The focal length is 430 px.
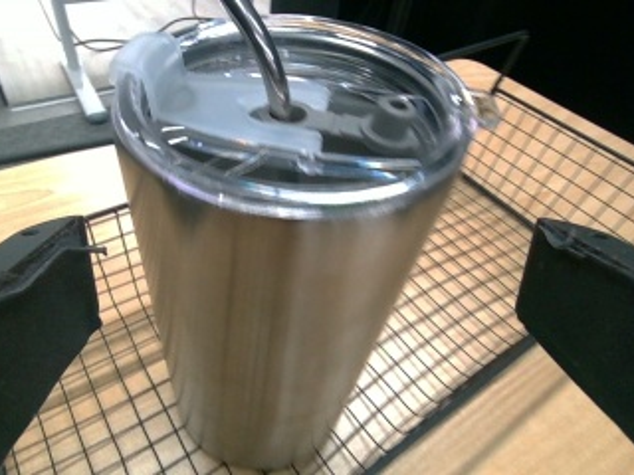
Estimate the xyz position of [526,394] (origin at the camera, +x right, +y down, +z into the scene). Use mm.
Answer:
(113, 86, 243)

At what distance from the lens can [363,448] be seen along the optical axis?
0.685 ft

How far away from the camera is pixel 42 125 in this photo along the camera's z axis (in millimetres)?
1332

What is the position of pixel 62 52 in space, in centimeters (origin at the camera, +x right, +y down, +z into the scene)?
(-98.2, -71.6, 156.9)

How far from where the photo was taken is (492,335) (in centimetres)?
26.6

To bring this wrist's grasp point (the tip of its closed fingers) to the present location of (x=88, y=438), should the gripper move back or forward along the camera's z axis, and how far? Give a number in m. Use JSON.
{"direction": "forward", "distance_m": 0.081}

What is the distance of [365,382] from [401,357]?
28 mm

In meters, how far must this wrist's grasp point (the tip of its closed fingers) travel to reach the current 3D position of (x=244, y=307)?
0.026

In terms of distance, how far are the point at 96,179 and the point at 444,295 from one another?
10.30 inches

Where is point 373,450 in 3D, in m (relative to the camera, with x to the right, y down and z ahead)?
(0.027, 0.103, 0.209)

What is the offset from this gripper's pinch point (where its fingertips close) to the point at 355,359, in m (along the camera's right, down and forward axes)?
(0.017, 0.045, 0.037)

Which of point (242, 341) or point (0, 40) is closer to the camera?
point (242, 341)

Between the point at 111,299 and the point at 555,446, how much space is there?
0.249 metres

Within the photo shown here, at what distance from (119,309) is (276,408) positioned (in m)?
0.134

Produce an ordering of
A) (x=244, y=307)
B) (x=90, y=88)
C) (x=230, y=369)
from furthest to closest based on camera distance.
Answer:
(x=90, y=88), (x=230, y=369), (x=244, y=307)

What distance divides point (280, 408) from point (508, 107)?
432 millimetres

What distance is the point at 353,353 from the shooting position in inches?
5.50

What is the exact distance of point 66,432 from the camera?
189 millimetres

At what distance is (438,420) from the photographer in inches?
8.81

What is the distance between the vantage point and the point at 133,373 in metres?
0.213

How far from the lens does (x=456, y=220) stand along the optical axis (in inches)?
13.19

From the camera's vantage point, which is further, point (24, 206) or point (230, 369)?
point (24, 206)

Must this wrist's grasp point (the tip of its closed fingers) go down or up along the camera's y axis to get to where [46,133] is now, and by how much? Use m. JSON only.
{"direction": "up", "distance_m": 0.329}

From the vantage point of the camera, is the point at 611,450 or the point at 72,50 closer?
the point at 611,450

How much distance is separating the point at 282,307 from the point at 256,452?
0.334 ft

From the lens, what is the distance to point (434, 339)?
10.17 inches

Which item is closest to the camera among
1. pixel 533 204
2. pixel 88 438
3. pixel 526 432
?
pixel 88 438
